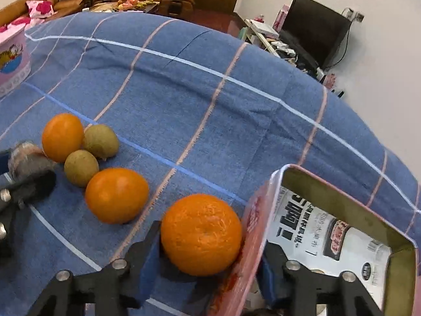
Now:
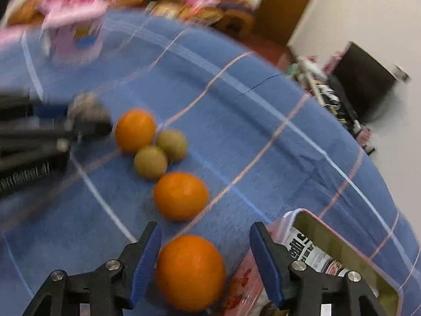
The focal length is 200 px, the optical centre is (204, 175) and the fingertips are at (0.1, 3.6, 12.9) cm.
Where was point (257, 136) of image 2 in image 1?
[195, 103]
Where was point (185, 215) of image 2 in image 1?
[127, 214]
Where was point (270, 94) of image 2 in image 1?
[200, 54]
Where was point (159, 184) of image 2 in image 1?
[88, 189]
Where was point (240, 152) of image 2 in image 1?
[180, 127]
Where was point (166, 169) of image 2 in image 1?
[97, 169]
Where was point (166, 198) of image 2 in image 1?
[98, 202]
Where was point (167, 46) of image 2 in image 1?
[88, 38]
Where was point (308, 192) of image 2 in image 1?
[272, 150]
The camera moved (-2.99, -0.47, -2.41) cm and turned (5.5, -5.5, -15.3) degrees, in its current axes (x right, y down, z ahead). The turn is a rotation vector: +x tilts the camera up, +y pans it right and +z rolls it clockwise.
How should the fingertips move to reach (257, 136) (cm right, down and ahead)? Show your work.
Match in image 1: (195, 103)
Lens distortion: small
With the camera's turn undone = (195, 103) rotated by (-5.5, 5.5, 15.3) degrees = (230, 126)
Shift in x = 230 - 257 = -27 px
Pixels from centre = 230 - 204 = 26 px
Depth = (focal length × move right - pixels from centre × move ahead) / shift = (200 × (-2.99) - 26 × (-2.41)) / (-27) = (-598 - (-62.66)) / (-27) = -535.34 / (-27) = 19.8 cm
Right of the camera ≈ 5.5 cm
Down from the camera ≈ -3.9 cm
Offset = (right, down, depth) - fingertips = (5.5, -3.9, 19.8) - (0.1, 3.6, 12.9) = (5.4, -7.5, 6.9) cm
If I closed now, would that point be between the fingertips? no
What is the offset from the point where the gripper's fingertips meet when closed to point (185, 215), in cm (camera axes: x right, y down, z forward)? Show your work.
Match in image 1: (127, 214)
Lens distortion: too large to triangulate
Estimated depth ≈ 13.2 cm
Right of the camera = (x - centre x) × depth / focal length = (185 - 204) × 13.2 / 200 = -1.3 cm
Down from the camera = (y - centre y) × depth / focal length = (215 - 175) × 13.2 / 200 = 2.6 cm
Offset = (right, down, depth) - fingertips = (-1.3, 2.6, 13.2) - (0.1, 3.6, 12.9) = (-1.4, -1.0, 0.3) cm
If I closed now, would that point be between the fingertips? maybe
